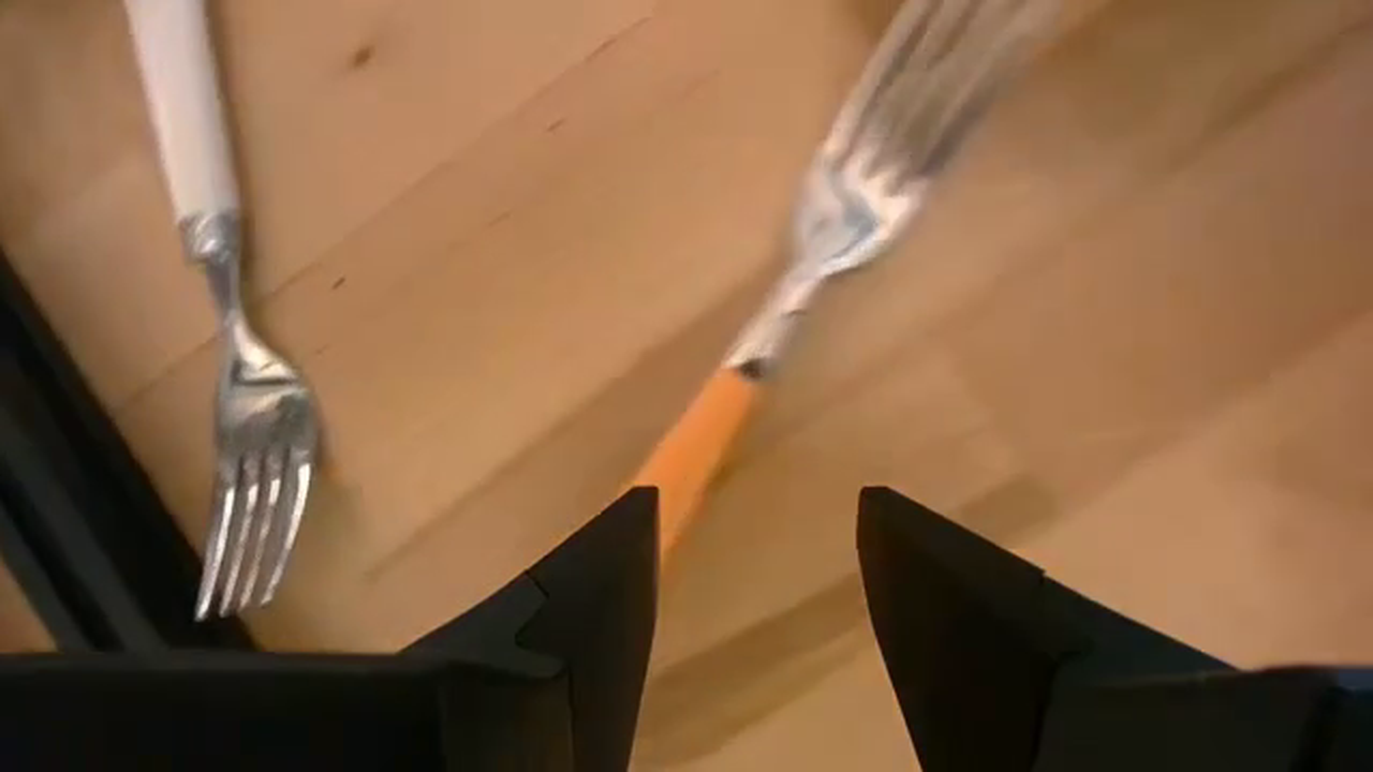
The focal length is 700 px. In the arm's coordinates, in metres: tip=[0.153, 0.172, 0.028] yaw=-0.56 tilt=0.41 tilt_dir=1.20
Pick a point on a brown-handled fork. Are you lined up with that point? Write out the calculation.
Brown-handled fork: pixel (739, 397)
Going straight down, the gripper lands at: (756, 489)
Error right in the picture ~ -0.004 m
Error up in the picture ~ 0.020 m
Picture right, in the arm's axes = (cos(yaw), sin(yaw)) = (cos(-0.56), sin(-0.56)) = (0.847, -0.531)
Picture up, in the arm's axes = (-sin(yaw), cos(yaw)) = (0.531, 0.847)
Move = error right * picture right + error up * picture up = -0.004 * (0.847, -0.531) + 0.020 * (0.531, 0.847) = (0.007, 0.019) m
New position = tip + move = (0.153, 0.172) + (0.007, 0.019) = (0.160, 0.191) m
Length of the move = sqrt(0.007**2 + 0.019**2) = 0.02025 m
Lined up (within 0.02 m)? 0.02025 >= 0.02, so no
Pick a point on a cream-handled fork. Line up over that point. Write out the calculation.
Cream-handled fork: pixel (226, 279)
Going straight down, the gripper lands at: (756, 489)
Error right in the picture ~ -0.126 m
Error up in the picture ~ 0.050 m
Picture right, in the arm's axes = (cos(yaw), sin(yaw)) = (cos(-0.56), sin(-0.56)) = (0.847, -0.531)
Picture up, in the arm's axes = (-sin(yaw), cos(yaw)) = (0.531, 0.847)
Move = error right * picture right + error up * picture up = -0.126 * (0.847, -0.531) + 0.050 * (0.531, 0.847) = (-0.080, 0.109) m
New position = tip + move = (0.153, 0.172) + (-0.080, 0.109) = (0.073, 0.281) m
Length of the move = sqrt((-0.080)**2 + 0.109**2) = 0.135 m
Lined up to begin with (within 0.02 m)? 0.135 >= 0.02, so no
